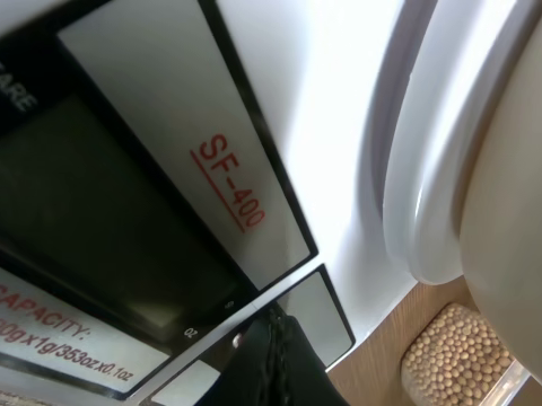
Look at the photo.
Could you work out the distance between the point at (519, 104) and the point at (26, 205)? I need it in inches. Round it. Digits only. 3
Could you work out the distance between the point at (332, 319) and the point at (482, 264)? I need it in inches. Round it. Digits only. 2
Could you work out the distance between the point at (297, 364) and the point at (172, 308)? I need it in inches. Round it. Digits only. 1
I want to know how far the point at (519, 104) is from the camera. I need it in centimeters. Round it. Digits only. 6
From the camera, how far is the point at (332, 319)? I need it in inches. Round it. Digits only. 5
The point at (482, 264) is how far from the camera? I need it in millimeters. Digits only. 79
